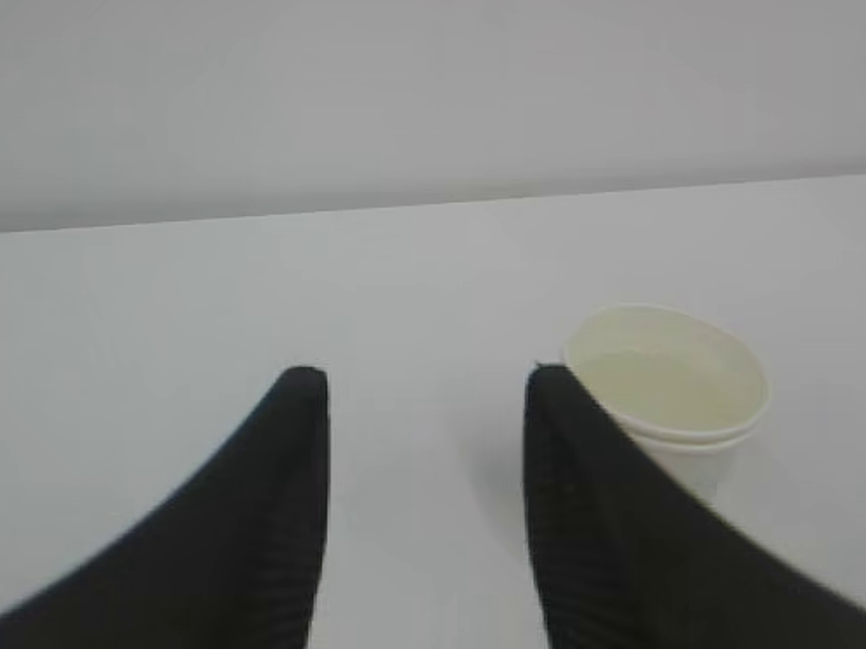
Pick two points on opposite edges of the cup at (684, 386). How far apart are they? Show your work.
True size ≈ 6.9 cm
Edge pixels: (607, 308), (739, 441)
Size in pixels = sqrt((739 - 607)^2 + (441 - 308)^2) = 187 px
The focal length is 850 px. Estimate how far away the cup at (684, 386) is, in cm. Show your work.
Distance from the camera = focal length * true size / size in pixels = 850 * 6.9 / 187 = 31.4 cm
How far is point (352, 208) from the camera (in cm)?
58.2
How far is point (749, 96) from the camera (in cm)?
61.6
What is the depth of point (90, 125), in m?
0.499
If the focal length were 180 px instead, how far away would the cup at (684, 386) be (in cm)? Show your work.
Distance from the camera = focal length * true size / size in pixels = 180 * 6.9 / 187 = 6.6 cm
